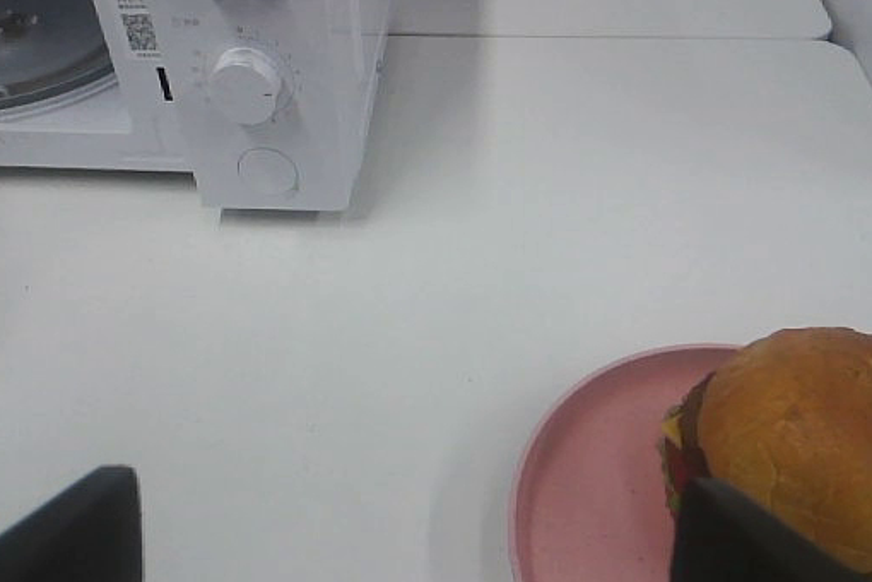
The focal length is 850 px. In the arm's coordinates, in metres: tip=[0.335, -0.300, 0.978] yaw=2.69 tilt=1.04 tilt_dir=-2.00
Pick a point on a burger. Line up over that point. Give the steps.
Burger: pixel (826, 444)
Spot straight below the gripper: below the image
Gap right in the image ≈ 0.141 m
Gap up in the image ≈ 0.097 m
Image right, in the arm's axes = (cos(yaw), sin(yaw)) = (cos(2.69), sin(2.69)) = (-0.900, 0.436)
Image up, in the arm's axes = (-sin(yaw), cos(yaw)) = (-0.436, -0.900)
Move = gap right × image right + gap up × image up = 0.141 × (-0.900, 0.436) + 0.097 × (-0.436, -0.900) = (-0.169, -0.026) m
New position = tip + move = (0.335, -0.300) + (-0.169, -0.026) = (0.166, -0.326) m
Distance to move = √((-0.169)² + (-0.026)²) = 0.171 m
Already lined up (within 0.02 m)? 0.171 ≥ 0.02, so no
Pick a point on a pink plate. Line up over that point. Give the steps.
Pink plate: pixel (595, 521)
Spot straight below the gripper: below the image
Gap right in the image ≈ 0.078 m
Gap up in the image ≈ 0.110 m
Image right, in the arm's axes = (cos(yaw), sin(yaw)) = (cos(2.69), sin(2.69)) = (-0.900, 0.436)
Image up, in the arm's axes = (-sin(yaw), cos(yaw)) = (-0.436, -0.900)
Move = gap right × image right + gap up × image up = 0.078 × (-0.900, 0.436) + 0.110 × (-0.436, -0.900) = (-0.118, -0.065) m
New position = tip + move = (0.335, -0.300) + (-0.118, -0.065) = (0.217, -0.365) m
Distance to move = √((-0.118)² + (-0.065)²) = 0.135 m
Already lined up (within 0.02 m)? 0.135 ≥ 0.02, so no
